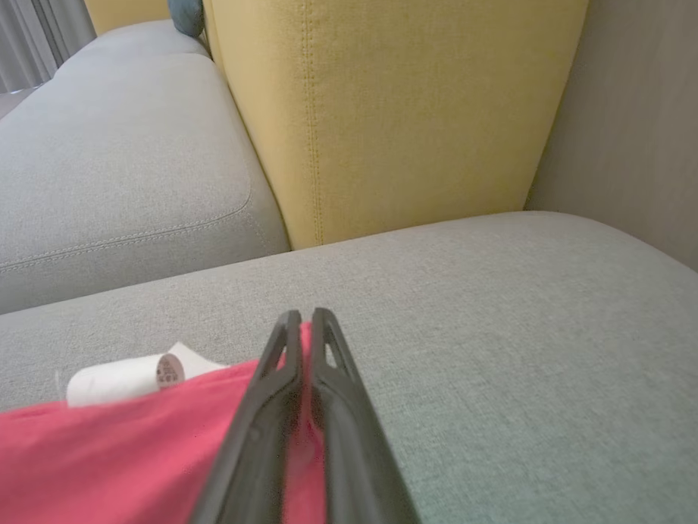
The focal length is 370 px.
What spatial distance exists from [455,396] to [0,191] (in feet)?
1.940

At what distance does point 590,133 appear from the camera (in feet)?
1.449

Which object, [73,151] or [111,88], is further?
[111,88]

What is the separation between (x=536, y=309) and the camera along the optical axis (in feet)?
0.846

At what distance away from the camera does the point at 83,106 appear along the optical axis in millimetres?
721

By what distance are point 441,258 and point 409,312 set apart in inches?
2.99

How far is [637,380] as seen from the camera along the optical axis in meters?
0.216

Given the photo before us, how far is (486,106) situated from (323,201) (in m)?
0.187

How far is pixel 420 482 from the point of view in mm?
163

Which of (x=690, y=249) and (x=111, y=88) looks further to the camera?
(x=111, y=88)

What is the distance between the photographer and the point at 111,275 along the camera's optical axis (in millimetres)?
405

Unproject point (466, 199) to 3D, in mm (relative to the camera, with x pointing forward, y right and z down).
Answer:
(464, 136, -73)

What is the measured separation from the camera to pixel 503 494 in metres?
0.161

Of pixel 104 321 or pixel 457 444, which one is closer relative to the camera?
pixel 457 444

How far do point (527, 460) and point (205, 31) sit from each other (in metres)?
1.735

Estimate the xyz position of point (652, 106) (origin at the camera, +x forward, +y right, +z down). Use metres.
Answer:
(0.383, 0.280, -0.143)

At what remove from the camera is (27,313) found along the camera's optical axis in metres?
0.272
